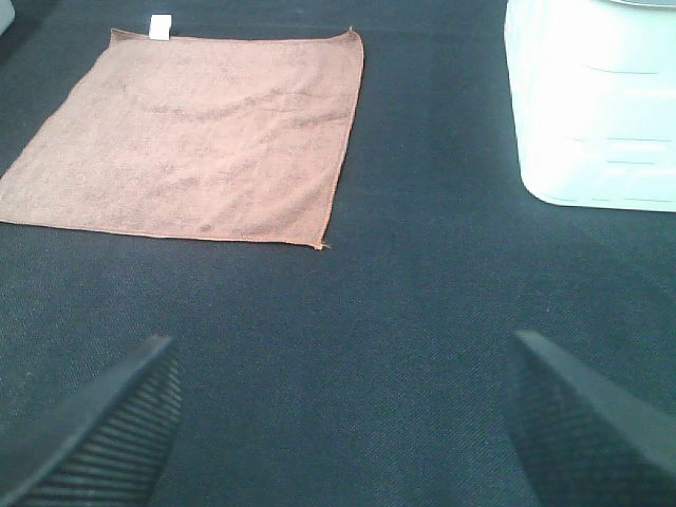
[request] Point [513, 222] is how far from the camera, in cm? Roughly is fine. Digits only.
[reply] 46
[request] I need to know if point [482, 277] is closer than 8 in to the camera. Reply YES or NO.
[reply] NO
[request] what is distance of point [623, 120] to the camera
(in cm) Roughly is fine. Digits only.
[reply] 38
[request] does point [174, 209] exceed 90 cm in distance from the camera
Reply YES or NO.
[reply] NO
